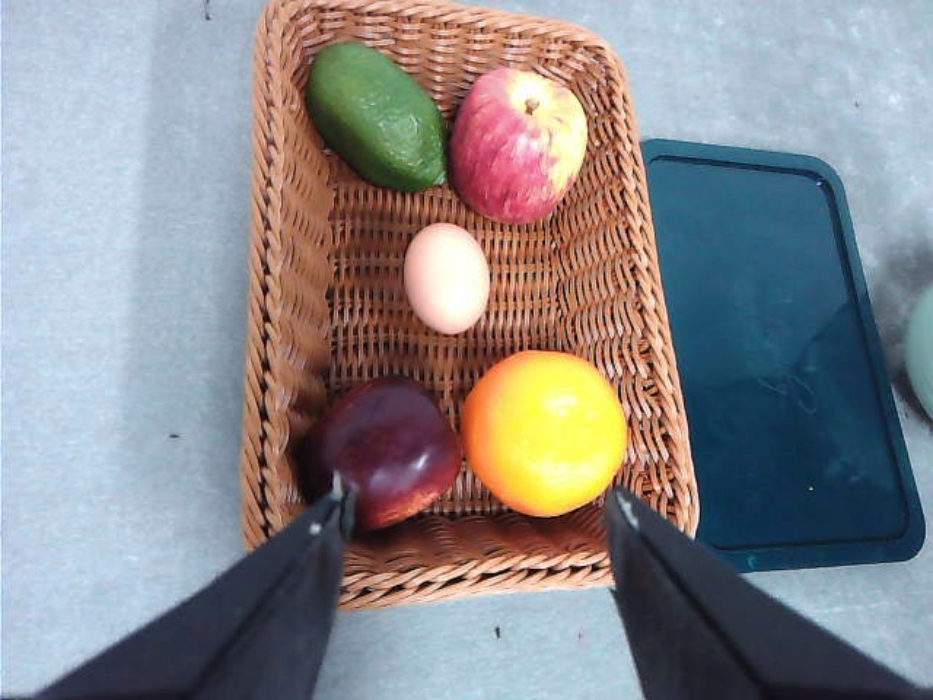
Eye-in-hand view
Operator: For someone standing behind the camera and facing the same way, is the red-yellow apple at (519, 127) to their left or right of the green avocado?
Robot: right
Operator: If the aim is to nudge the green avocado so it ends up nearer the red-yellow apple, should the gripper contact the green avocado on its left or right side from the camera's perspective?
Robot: left
